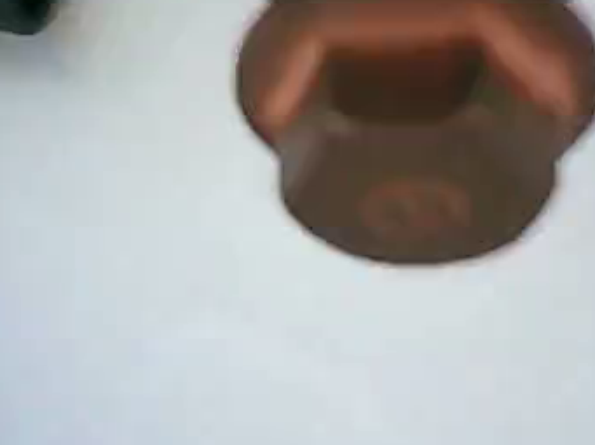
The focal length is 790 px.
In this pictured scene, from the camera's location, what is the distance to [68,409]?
27.2 cm

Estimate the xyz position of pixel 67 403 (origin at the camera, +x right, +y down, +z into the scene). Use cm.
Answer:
(-8.0, 6.3, 27.2)

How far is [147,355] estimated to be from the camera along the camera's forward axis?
280 mm

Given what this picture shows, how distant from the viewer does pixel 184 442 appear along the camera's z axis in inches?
11.19

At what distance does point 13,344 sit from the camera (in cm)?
26.6

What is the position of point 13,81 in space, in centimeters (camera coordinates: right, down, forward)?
(-10.0, -4.9, 26.6)

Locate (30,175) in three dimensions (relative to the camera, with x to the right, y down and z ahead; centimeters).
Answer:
(-9.3, -1.6, 26.8)

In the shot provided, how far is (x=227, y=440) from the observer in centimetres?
28.9

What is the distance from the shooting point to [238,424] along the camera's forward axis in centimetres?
29.1

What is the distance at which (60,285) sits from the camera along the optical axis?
0.889 feet

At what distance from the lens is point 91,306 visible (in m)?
0.274

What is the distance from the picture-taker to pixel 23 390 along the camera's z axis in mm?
267
